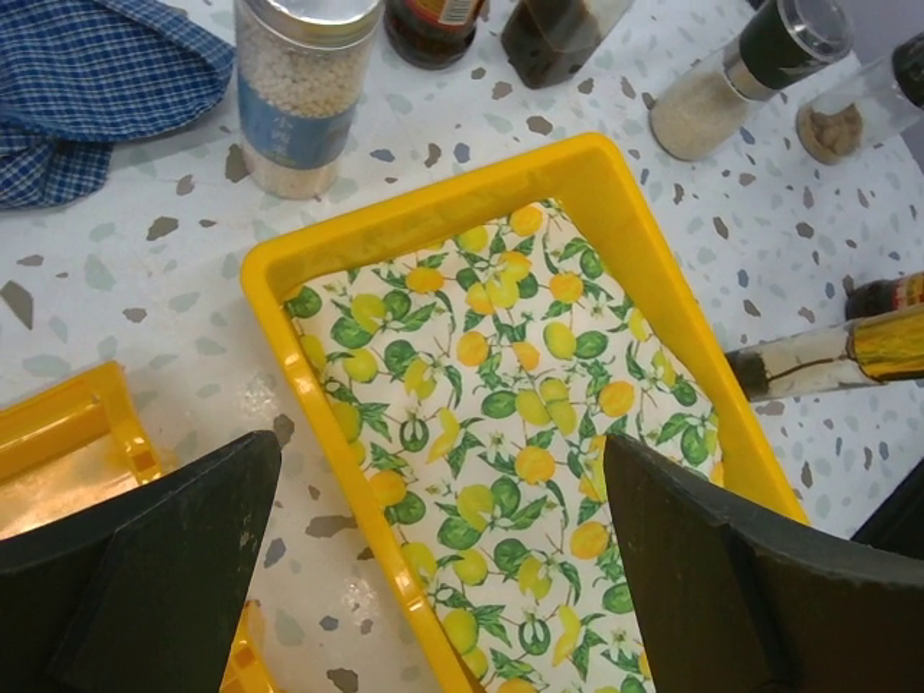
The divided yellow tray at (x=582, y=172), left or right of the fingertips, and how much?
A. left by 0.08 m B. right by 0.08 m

B.

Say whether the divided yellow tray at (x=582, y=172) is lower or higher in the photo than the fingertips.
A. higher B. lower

A.

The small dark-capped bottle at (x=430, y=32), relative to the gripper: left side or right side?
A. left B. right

A.

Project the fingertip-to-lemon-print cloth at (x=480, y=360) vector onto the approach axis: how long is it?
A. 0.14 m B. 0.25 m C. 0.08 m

A.

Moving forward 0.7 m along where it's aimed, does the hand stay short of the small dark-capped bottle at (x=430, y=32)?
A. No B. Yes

A.

